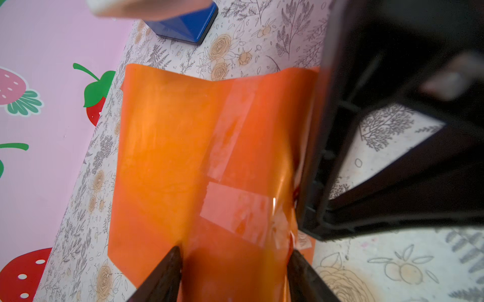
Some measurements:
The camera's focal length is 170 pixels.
Query: How far do the fingertips need to slide left or right to match up with the glossy bright orange paper at (x=212, y=140), in centimetres?
Result: left 1.2 cm
Query: Would a 1 cm advance of the TCP along its approach vector fall short of the glossy bright orange paper at (x=212, y=140)?
Result: yes
